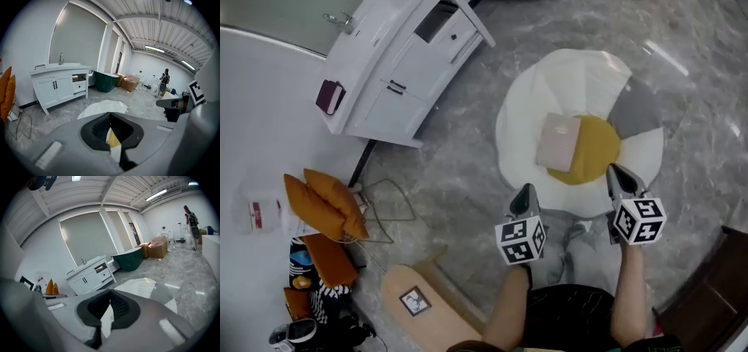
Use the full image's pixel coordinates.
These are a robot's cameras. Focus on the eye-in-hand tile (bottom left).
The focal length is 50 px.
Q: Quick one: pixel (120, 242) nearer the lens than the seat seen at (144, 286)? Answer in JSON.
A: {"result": false}
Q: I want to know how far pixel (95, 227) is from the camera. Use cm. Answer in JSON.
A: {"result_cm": 150.4}
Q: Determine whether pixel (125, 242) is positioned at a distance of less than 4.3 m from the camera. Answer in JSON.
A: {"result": true}
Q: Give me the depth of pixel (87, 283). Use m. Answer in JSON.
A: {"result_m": 1.006}
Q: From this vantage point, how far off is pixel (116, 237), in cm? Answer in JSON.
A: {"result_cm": 171.5}
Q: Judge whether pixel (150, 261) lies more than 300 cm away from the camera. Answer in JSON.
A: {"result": false}
